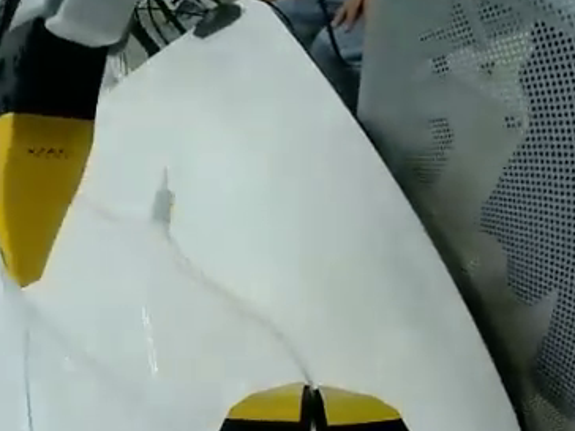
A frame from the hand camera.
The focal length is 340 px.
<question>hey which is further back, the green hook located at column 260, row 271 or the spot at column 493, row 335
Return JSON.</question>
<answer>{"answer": null}</answer>
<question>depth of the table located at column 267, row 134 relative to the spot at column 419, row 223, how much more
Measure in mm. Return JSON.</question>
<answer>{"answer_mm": 110}</answer>
